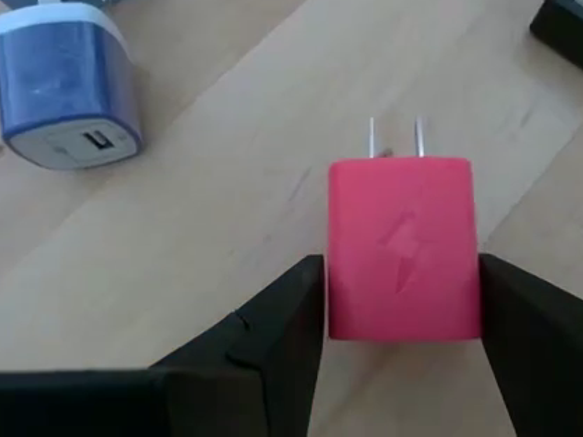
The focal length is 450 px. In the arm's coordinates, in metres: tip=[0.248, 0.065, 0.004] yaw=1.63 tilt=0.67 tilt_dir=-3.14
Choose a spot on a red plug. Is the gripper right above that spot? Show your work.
Red plug: at (404, 292)
Where the gripper would land: (396, 269)
Offset right in the picture ≈ 0.000 m
Offset up in the picture ≈ -0.007 m
Picture right, in the arm's axes = (cos(yaw), sin(yaw)) = (cos(1.63), sin(1.63)) = (-0.059, 0.998)
Picture up, in the arm's axes = (-sin(yaw), cos(yaw)) = (-0.998, -0.059)
Move = offset right × picture right + offset up × picture up = 0.000 × (-0.059, 0.998) + (-0.007) × (-0.998, -0.059) = (0.007, 0.000) m
Target = tip + move = (0.248, 0.065) + (0.007, 0.000) = (0.255, 0.065) m
Length of the move = √(0.007² + 0.000²) = 0.007 m
Lined up (within 0.02 m)? 0.007 < 0.02, so yes
